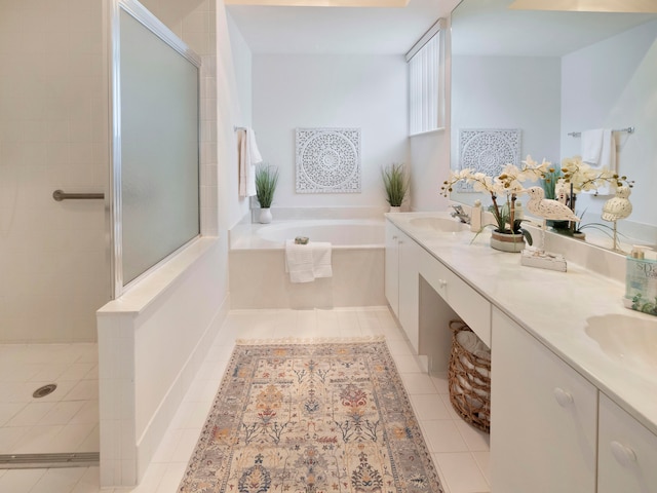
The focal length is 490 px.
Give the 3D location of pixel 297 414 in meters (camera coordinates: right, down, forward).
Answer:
(-0.14, 0.77, 2.25)

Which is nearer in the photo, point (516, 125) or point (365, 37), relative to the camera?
point (516, 125)

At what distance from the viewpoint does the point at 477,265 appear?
1924 mm

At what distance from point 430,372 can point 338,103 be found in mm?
3254

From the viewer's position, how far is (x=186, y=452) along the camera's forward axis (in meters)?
1.97

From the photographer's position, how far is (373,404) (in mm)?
2346

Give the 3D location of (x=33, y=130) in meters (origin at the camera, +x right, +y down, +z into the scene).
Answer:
(-1.83, -0.72, 3.04)

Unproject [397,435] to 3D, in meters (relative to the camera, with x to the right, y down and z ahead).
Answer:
(0.29, 0.80, 2.06)

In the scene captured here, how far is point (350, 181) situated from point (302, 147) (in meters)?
0.62

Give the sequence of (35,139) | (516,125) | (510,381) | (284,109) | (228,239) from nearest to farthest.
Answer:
(510,381), (516,125), (35,139), (228,239), (284,109)

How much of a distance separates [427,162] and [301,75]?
1.65m

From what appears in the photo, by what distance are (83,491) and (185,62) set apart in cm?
226

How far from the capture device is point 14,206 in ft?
10.1

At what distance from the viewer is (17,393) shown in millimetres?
2473

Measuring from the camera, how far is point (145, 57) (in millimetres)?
2184

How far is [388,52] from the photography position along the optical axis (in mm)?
4898

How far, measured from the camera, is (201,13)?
3.18 metres

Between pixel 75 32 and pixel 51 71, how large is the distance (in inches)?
11.2

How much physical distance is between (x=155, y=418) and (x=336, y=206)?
3.47 metres

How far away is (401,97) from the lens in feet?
16.7

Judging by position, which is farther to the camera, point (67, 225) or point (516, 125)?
point (67, 225)

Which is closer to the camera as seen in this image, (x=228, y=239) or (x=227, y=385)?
(x=227, y=385)

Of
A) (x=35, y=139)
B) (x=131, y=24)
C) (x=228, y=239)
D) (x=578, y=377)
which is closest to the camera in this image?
(x=578, y=377)
